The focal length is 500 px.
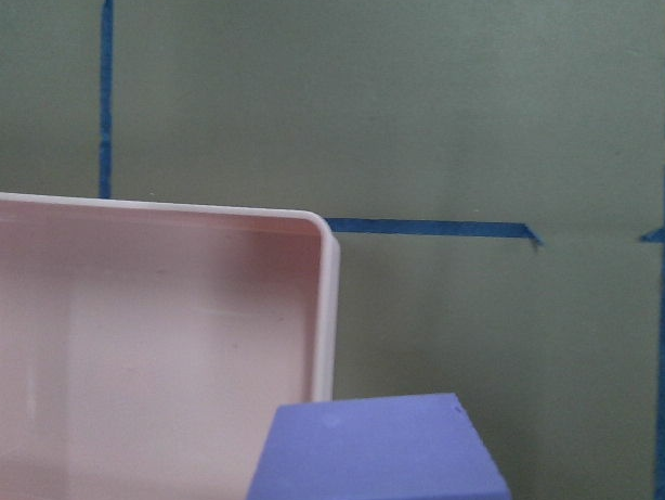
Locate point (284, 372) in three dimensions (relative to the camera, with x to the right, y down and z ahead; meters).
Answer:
(-0.035, 0.088, 0.362)

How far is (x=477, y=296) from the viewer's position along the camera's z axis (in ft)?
1.126

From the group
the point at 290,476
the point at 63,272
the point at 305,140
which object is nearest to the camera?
the point at 290,476

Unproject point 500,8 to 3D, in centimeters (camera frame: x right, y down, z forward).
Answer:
(11.5, -16.4, 33.9)

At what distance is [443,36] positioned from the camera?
34.5 cm

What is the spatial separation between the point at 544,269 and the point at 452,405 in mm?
225

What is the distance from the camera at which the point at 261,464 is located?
0.120 meters

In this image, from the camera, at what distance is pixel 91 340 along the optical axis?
15.13 inches

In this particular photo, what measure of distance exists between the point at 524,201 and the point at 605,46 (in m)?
0.114

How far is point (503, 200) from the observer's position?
0.340 meters

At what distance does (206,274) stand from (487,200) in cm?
20.8

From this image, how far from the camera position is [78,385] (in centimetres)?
38.6

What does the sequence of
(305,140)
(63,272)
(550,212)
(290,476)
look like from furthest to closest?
(63,272) > (305,140) > (550,212) > (290,476)

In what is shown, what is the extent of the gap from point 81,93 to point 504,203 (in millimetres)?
328

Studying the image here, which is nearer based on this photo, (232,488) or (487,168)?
(487,168)

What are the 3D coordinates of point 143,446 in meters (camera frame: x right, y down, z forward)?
(-0.143, 0.148, 0.379)

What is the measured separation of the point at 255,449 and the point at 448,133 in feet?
0.866

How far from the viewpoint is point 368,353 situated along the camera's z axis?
35.5 centimetres

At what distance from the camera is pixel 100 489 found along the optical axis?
0.385 m

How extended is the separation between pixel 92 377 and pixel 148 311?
0.070 meters

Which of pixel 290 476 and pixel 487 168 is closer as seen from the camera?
pixel 290 476

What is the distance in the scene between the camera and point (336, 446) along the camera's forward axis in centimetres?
12.5
